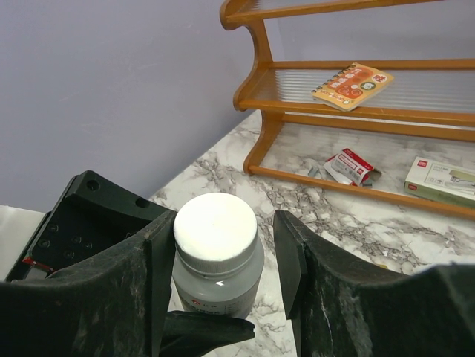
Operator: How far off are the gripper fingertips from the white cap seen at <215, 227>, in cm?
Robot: 1.7 cm.
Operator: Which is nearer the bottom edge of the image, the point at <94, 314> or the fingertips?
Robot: The point at <94, 314>.
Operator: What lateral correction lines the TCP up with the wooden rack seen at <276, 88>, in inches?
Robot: Right: 3.2 in.
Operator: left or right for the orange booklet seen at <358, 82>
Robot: Right.
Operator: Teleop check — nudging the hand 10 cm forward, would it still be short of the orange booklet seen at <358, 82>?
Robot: Yes.
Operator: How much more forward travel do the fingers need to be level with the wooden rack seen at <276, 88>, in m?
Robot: 0.387 m.
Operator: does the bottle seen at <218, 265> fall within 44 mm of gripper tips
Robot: Yes.
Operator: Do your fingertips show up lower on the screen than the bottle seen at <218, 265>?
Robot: No.
